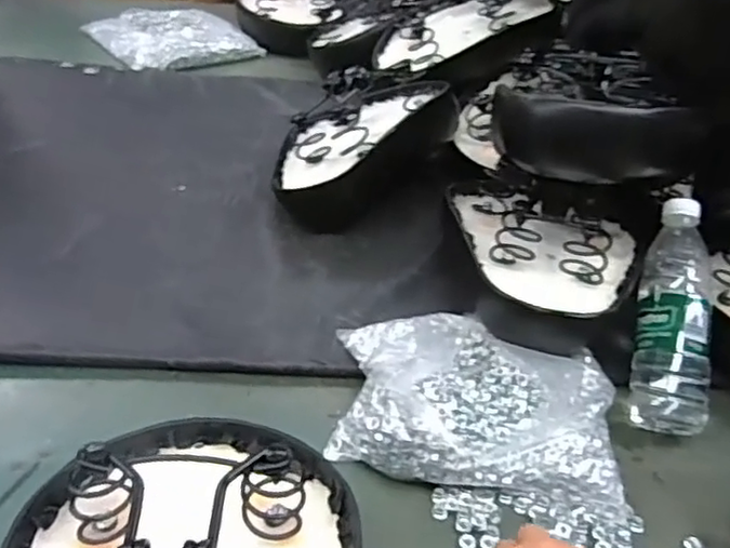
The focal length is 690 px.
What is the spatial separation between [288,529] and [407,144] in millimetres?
496

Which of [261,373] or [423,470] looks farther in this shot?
[261,373]

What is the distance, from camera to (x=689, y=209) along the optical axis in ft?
2.265

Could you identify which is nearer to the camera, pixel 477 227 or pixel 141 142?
pixel 477 227

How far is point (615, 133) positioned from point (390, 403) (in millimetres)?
293

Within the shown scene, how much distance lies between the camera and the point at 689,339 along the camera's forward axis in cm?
63.6

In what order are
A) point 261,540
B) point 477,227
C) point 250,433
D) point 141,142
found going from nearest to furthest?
point 261,540 → point 250,433 → point 477,227 → point 141,142

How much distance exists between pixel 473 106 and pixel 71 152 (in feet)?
1.758

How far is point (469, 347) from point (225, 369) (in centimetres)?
23.3

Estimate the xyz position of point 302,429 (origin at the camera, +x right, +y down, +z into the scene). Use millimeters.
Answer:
(-56, 137, 614)

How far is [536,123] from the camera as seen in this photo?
1.940 feet

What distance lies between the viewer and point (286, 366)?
65.8 cm

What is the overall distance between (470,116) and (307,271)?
0.339 metres

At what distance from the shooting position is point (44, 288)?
69.3 cm

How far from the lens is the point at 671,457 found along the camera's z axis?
0.636m

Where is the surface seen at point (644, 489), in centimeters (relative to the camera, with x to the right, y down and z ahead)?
(23.8, 18.4, 60.2)

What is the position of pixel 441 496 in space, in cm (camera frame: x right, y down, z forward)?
(6.2, 18.1, 57.0)

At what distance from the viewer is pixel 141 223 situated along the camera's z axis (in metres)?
0.792

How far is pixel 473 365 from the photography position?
25.62 inches

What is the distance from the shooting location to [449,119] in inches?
34.18

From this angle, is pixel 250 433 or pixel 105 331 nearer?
pixel 250 433

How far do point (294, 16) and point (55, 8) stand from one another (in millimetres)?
496

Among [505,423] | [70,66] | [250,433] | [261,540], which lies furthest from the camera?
[70,66]
